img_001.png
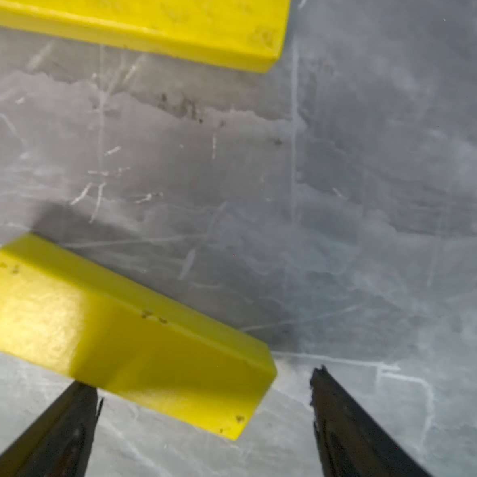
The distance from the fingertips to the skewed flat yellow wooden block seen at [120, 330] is 1.5 inches.
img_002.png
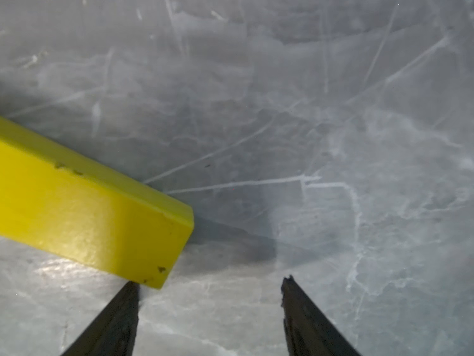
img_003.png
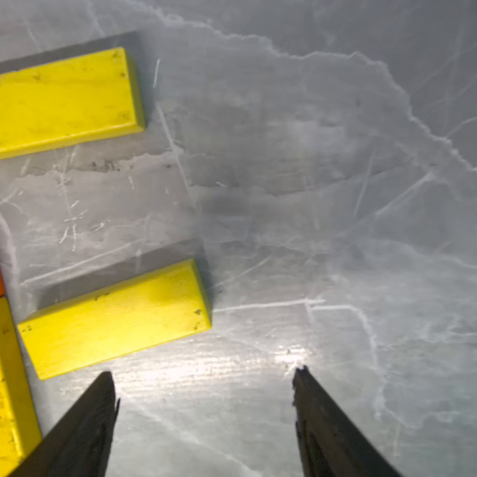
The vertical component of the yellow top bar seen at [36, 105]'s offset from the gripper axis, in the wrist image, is 3.2 inches up.
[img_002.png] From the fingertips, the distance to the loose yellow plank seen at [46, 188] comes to 2.9 inches.
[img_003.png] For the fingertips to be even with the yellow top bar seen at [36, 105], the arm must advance 2.5 inches.
